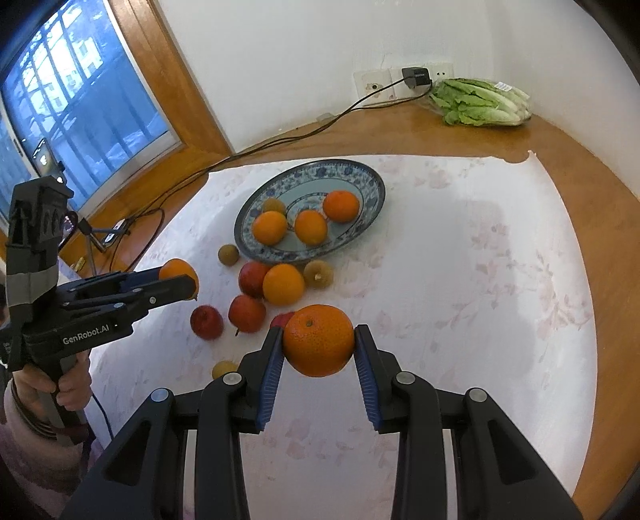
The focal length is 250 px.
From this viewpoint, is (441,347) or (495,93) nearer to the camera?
(441,347)

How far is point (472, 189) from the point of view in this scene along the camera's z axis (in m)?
0.228

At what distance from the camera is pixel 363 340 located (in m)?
0.102

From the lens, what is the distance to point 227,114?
46.1cm

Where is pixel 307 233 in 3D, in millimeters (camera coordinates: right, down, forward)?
(-12, -32, 225)

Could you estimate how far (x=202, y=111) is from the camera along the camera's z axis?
42.8 centimetres

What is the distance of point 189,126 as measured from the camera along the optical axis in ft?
1.459

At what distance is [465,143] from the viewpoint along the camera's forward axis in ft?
1.001

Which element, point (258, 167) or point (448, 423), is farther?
point (258, 167)

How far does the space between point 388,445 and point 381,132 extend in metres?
0.450

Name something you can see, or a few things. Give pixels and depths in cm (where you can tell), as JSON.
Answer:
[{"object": "window", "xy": [76, 100]}, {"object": "blue-and-white plate", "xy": [372, 180], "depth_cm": 26.3}, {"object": "orange", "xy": [176, 269], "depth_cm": 17.6}, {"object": "charger", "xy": [416, 77], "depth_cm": 37.8}]

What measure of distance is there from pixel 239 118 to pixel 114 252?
0.458 meters

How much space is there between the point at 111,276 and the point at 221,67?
489mm

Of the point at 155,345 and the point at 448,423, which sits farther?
the point at 155,345

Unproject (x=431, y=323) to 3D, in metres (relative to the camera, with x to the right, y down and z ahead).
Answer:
(0.081, 0.040, 0.165)

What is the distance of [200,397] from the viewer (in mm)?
71

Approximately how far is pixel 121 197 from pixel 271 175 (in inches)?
20.97

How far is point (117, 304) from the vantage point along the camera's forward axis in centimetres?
10.9
